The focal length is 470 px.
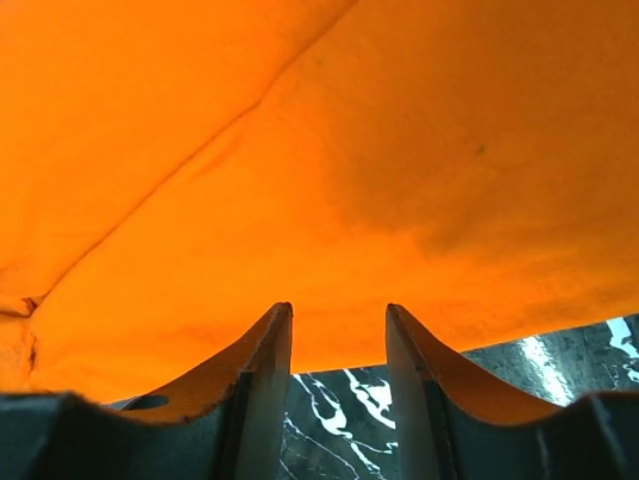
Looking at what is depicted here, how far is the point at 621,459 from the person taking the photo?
3.0 cm

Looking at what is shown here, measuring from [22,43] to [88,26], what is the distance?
3.6 centimetres

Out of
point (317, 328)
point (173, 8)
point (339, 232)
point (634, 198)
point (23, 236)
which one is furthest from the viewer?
point (23, 236)

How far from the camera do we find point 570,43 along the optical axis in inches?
4.33

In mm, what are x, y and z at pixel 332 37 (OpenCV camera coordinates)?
(4, -57, 132)

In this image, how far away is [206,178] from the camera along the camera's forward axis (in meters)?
0.183

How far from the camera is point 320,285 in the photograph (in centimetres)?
19.4

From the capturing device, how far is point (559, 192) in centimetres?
13.1

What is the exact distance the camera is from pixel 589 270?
0.139 meters

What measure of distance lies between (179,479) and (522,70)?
0.118 m

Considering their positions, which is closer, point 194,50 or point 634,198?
point 634,198

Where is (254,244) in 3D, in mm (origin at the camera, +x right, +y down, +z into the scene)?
(-27, 2, 195)

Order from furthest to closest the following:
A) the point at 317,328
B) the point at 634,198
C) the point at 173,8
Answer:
the point at 317,328 → the point at 173,8 → the point at 634,198

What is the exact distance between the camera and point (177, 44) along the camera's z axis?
15.4cm

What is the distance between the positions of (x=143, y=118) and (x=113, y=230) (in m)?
0.072

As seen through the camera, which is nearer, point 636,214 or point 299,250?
point 636,214

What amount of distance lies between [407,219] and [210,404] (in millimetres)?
104

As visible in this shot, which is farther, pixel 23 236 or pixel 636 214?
pixel 23 236

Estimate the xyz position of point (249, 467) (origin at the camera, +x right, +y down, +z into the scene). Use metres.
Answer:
(-0.012, 0.040, 0.082)

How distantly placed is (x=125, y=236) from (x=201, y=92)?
96 millimetres

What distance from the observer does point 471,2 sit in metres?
0.114

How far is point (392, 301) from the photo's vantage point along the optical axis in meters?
0.183

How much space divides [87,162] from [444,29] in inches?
6.30
